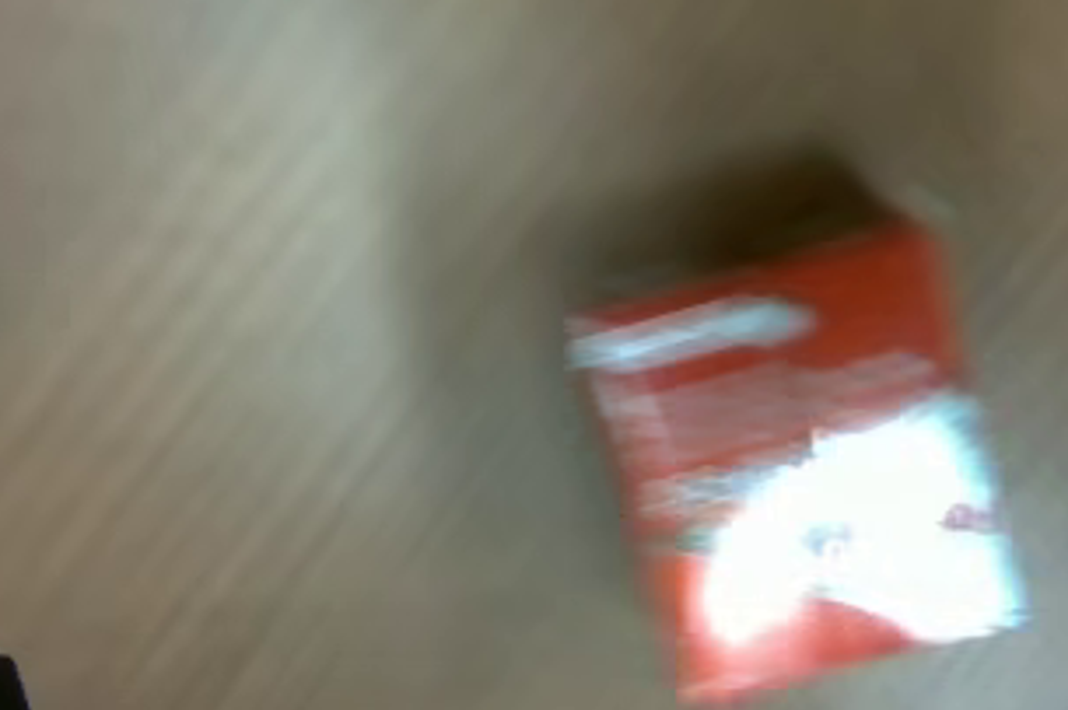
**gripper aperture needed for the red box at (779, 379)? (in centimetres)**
Looks like 6.9 cm.

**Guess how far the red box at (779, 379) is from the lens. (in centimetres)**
Looks like 21.8 cm.

